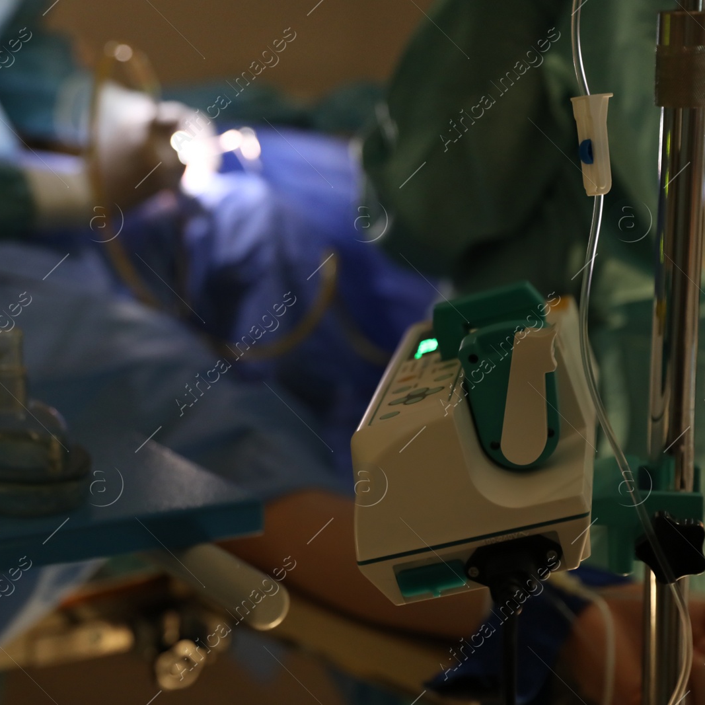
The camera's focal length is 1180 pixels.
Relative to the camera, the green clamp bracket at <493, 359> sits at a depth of 72.7 cm.
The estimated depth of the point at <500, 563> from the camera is 70.7 cm.
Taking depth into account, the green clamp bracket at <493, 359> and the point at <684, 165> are 17.8 cm apart.
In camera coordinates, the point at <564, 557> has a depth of 71.1 cm.
